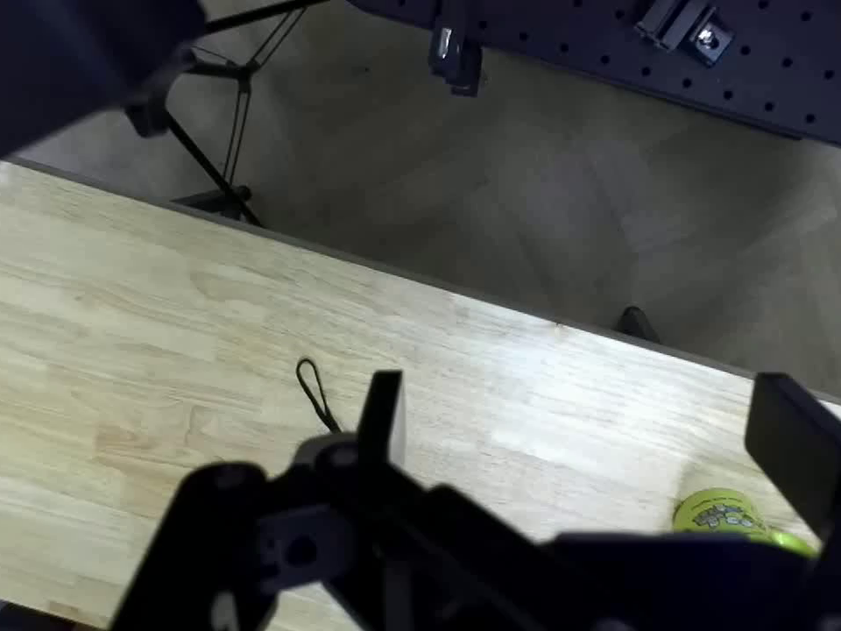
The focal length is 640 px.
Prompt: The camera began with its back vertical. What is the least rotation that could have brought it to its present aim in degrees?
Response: 70

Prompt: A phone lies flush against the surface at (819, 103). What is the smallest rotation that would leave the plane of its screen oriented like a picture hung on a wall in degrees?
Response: 87

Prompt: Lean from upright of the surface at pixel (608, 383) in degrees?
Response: 90

